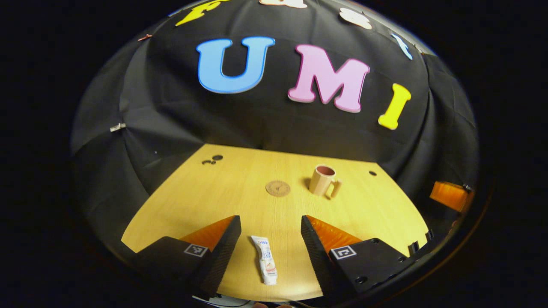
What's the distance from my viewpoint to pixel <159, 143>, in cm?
56.7 centimetres

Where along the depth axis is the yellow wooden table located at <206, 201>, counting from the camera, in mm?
368 millimetres

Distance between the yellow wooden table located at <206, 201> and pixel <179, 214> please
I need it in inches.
4.1 inches

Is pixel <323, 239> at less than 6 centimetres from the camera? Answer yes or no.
no

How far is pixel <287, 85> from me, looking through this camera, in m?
0.488 metres

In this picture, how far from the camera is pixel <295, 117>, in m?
0.590 metres

